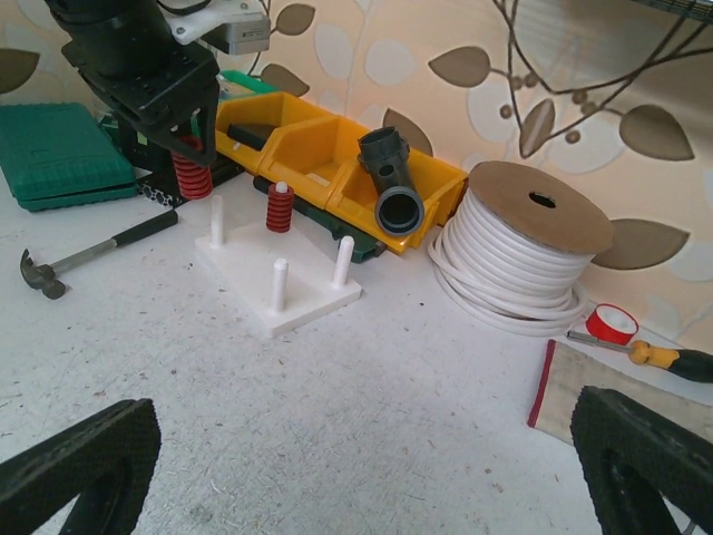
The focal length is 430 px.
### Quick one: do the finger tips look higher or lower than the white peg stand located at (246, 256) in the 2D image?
lower

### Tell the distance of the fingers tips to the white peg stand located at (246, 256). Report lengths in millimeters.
398 millimeters

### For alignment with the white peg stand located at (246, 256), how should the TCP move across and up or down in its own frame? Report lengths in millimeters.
left 124 millimeters and down 132 millimeters

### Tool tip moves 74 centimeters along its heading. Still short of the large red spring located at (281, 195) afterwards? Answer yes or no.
no

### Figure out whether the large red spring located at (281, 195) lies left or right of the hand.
left

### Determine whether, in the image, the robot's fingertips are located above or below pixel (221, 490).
above

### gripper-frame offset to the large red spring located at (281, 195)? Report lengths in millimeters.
left 89 millimeters, down 76 millimeters and forward 398 millimeters

